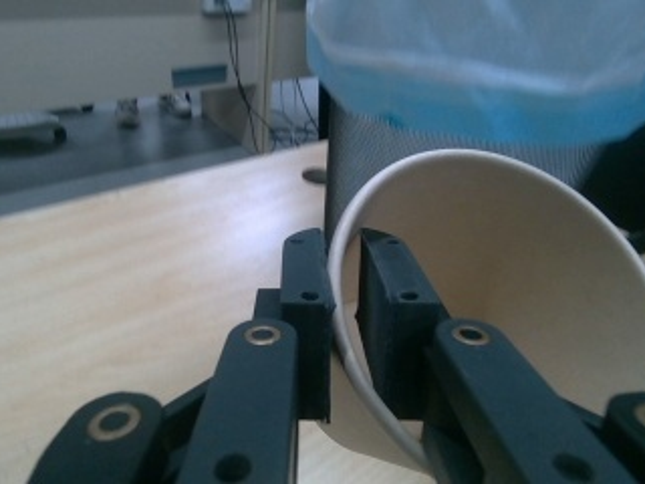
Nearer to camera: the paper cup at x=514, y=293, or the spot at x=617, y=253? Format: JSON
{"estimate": "spot at x=617, y=253"}

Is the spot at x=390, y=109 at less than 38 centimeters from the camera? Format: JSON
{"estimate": true}

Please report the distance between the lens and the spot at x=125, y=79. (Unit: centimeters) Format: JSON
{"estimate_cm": 140.9}

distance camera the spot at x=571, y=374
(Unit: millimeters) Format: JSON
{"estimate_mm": 149}

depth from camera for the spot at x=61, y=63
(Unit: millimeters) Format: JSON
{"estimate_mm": 1271}

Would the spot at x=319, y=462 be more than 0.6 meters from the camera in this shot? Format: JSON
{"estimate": false}

